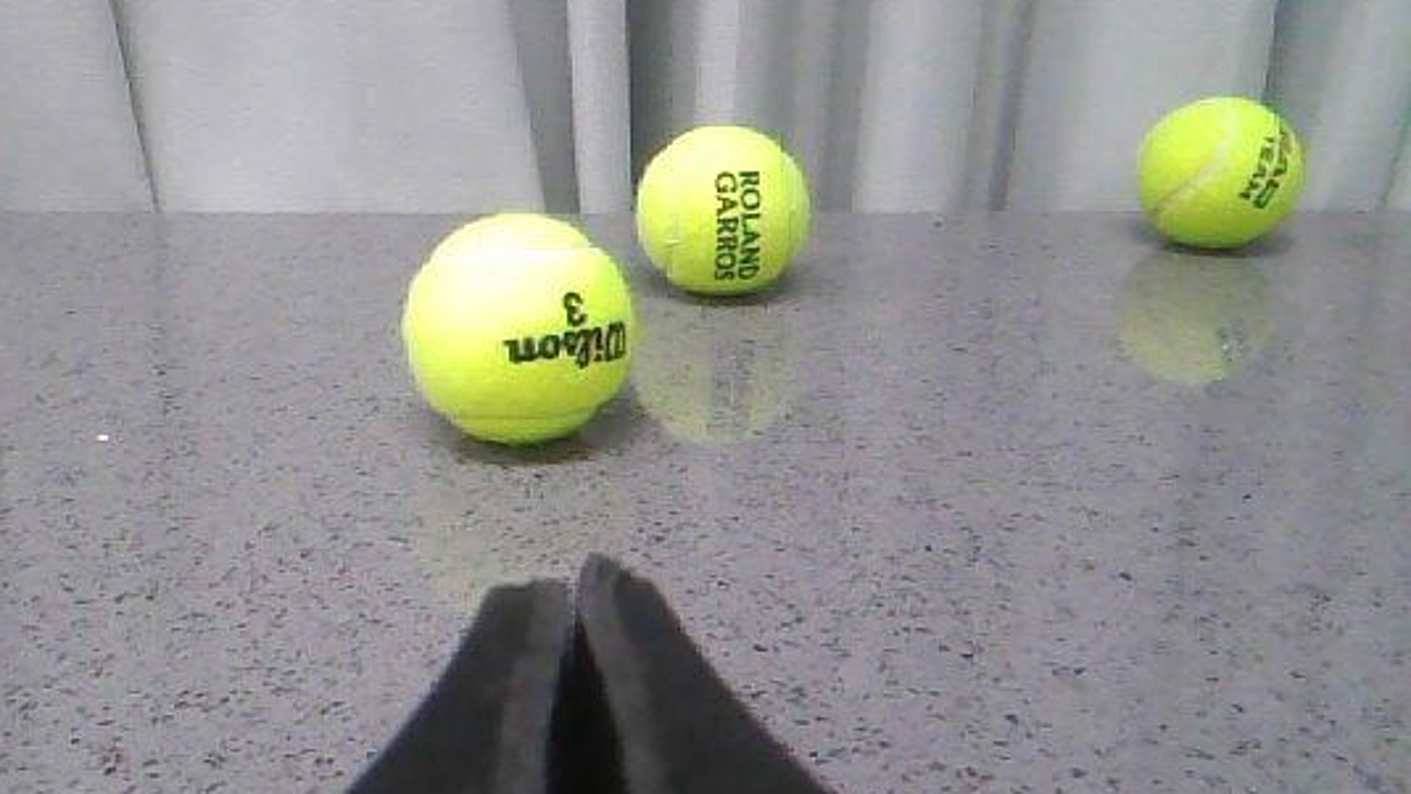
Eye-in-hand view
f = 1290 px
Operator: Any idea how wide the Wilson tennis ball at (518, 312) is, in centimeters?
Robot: Around 7cm
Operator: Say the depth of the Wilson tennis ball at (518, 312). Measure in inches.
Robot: Around 14in
